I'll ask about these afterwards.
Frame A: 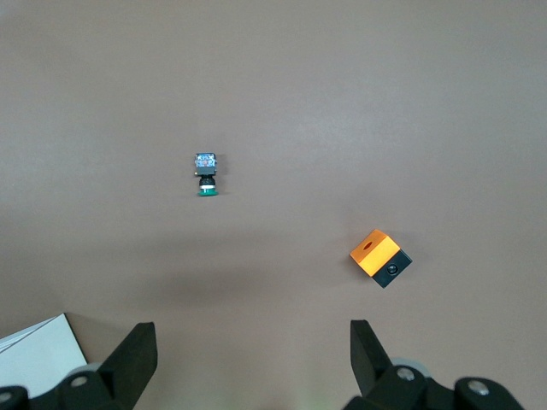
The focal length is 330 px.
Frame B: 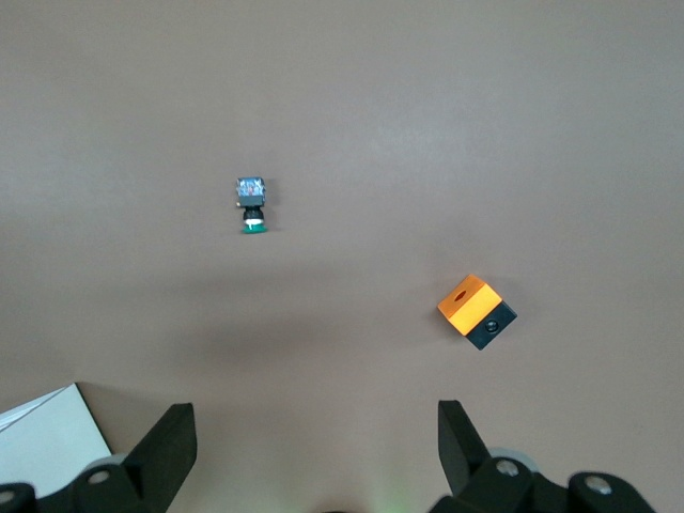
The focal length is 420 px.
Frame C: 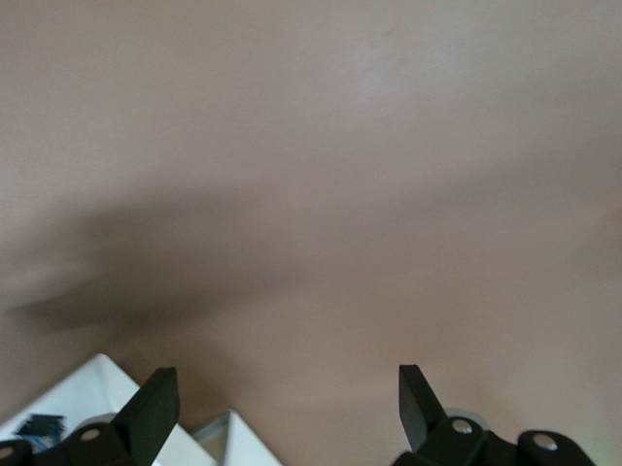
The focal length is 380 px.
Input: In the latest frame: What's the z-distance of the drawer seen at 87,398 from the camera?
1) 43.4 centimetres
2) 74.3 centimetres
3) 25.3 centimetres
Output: 1
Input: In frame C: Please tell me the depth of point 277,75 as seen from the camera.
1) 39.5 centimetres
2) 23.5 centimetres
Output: 1
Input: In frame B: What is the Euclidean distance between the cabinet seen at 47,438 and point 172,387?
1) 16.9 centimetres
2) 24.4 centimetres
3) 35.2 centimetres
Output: 1
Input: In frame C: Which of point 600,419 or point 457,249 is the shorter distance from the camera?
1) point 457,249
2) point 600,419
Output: 1
